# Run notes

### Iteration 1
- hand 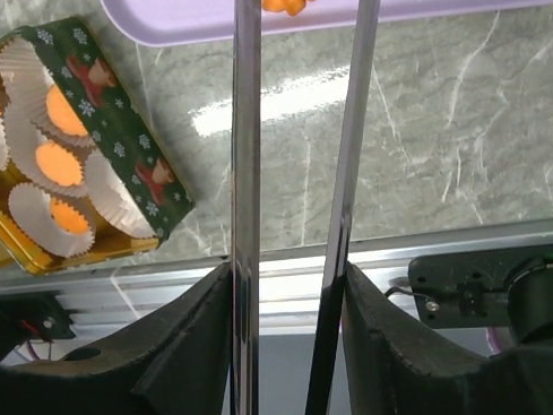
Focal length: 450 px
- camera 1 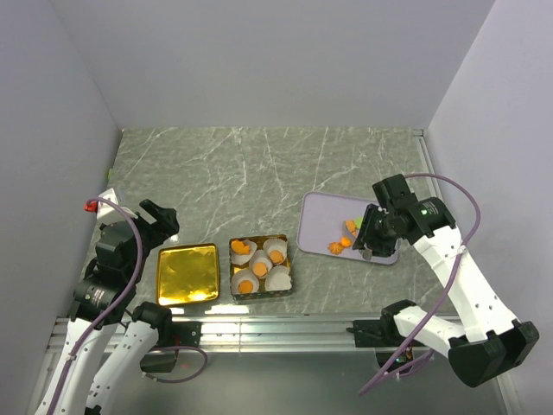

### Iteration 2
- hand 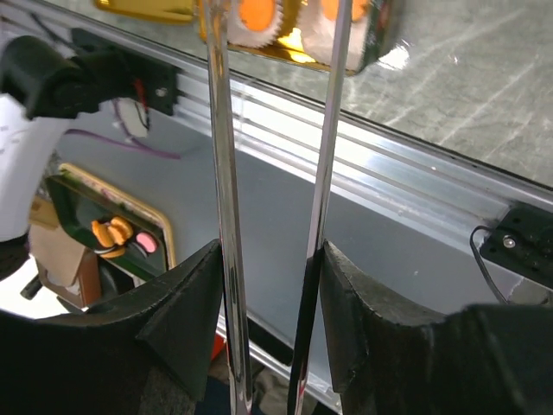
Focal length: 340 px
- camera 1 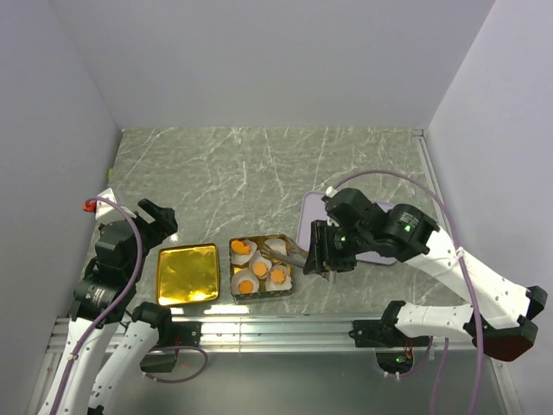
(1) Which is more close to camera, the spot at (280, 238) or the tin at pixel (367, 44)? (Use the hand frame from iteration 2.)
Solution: tin at pixel (367, 44)
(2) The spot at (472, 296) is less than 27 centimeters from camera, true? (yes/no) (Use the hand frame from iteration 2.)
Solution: No
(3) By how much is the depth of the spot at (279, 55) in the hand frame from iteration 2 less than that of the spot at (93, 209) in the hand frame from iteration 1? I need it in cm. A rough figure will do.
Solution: 8
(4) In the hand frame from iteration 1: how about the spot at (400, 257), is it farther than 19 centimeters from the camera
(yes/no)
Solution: Yes
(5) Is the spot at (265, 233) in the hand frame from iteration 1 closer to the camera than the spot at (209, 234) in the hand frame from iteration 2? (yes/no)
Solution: Yes
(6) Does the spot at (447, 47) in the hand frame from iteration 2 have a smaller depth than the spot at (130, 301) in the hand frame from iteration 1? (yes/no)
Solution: Yes
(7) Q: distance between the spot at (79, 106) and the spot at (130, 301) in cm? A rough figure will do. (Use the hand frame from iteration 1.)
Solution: 25
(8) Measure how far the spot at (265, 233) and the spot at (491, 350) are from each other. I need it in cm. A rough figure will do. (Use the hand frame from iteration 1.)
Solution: 22
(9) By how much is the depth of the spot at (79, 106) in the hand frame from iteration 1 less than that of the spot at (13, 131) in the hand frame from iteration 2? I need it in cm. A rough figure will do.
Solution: 9
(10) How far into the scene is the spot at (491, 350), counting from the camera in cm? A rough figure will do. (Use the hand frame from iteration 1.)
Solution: 36
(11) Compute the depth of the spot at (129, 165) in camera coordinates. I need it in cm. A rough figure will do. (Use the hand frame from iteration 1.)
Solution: 32
